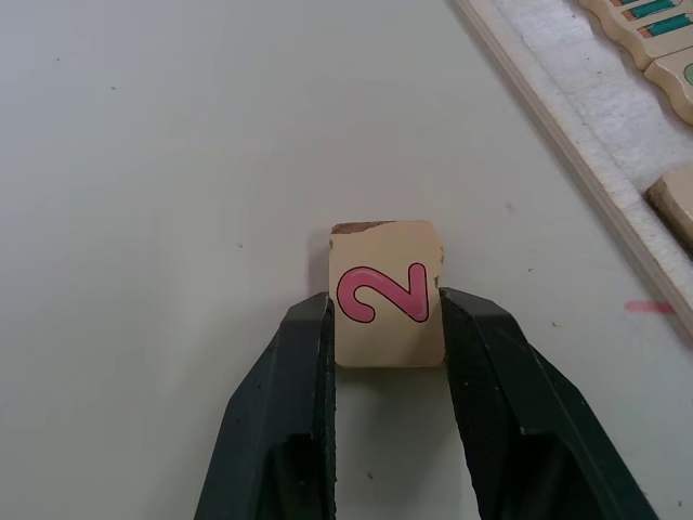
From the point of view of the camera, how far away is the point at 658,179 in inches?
4.31

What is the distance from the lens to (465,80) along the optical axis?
5.17 inches

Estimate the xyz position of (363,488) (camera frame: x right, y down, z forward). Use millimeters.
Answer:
(3, 47, 86)

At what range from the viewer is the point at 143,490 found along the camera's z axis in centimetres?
8.7

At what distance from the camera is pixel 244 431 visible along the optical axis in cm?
6.1

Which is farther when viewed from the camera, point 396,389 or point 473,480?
point 396,389

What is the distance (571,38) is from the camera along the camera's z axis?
5.36 inches

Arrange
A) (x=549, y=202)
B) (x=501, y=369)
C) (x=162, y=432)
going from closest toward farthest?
(x=501, y=369) → (x=162, y=432) → (x=549, y=202)

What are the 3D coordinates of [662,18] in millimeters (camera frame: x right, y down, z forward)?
(100, -77, 134)

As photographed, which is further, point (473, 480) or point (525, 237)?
point (525, 237)

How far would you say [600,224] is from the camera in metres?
0.109

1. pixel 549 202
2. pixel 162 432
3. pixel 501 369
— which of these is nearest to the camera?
pixel 501 369

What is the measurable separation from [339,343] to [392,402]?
18mm

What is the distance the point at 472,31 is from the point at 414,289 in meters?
0.096

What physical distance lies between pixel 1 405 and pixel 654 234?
0.526 feet

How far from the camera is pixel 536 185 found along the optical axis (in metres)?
0.115

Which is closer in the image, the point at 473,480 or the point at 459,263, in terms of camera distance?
the point at 473,480

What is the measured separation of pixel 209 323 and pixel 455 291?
0.058 m

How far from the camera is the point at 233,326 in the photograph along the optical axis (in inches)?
3.99

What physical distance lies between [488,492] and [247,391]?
0.043 metres

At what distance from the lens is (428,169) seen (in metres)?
0.118

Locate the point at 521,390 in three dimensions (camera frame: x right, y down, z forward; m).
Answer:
(0.026, 0.020, 0.064)
